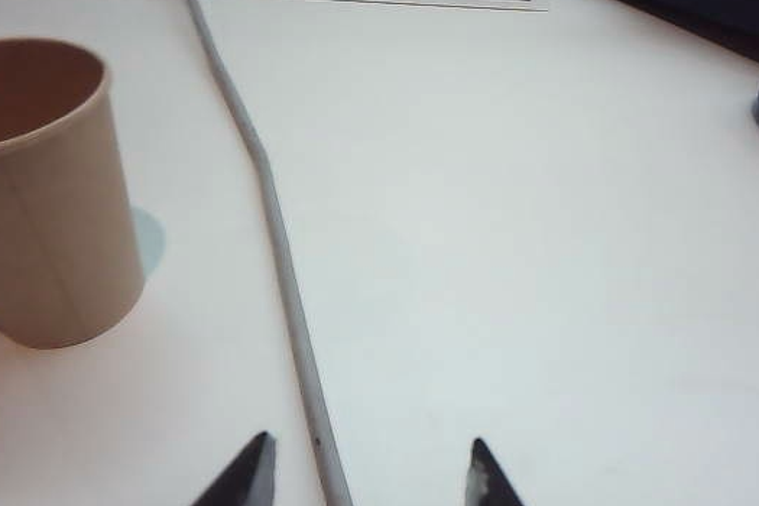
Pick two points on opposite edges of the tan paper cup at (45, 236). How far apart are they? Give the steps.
Actual span ≈ 11.0 cm
Opposite edges: (12, 39), (63, 344)
Apparent span = √((63 − 12)² + (344 − 39)²) = 309 px
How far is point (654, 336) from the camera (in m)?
0.248
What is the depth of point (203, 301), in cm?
26.1
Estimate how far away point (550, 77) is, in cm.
40.1
